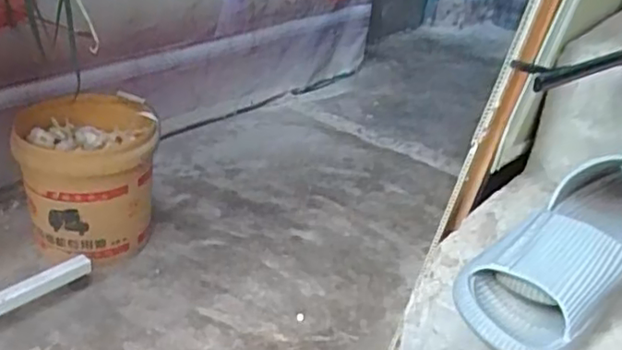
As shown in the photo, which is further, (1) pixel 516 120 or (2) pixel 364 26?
(2) pixel 364 26

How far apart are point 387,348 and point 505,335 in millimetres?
494

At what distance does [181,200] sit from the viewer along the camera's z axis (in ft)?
4.454

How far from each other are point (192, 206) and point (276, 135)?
1.288 feet

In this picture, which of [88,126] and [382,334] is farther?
[88,126]

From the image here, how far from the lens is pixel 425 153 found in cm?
161.8

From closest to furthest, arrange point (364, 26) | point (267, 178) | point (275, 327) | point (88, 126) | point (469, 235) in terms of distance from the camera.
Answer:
1. point (469, 235)
2. point (275, 327)
3. point (88, 126)
4. point (267, 178)
5. point (364, 26)

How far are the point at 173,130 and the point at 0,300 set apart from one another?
785 millimetres

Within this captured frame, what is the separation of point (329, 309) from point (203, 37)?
69.4 cm

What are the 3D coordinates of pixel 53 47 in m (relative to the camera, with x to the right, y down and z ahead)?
(-0.505, -0.251, 1.222)

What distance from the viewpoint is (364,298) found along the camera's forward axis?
1.137 m

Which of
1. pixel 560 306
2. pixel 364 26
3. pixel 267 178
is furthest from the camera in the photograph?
pixel 364 26

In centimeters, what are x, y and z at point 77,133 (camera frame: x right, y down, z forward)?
(-43.5, -7.8, 115.8)

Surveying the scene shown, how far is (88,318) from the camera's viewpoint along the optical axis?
1016mm

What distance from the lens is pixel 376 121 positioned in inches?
67.64

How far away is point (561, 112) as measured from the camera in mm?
757

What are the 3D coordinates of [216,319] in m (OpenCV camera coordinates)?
(-0.159, 0.242, 1.061)

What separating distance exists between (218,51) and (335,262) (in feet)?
2.167

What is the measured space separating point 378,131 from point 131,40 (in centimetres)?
66.7

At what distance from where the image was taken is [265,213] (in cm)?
132.9

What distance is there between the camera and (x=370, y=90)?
1.896 metres

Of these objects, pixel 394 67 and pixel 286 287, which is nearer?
pixel 286 287

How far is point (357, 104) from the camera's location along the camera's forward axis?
5.926 ft
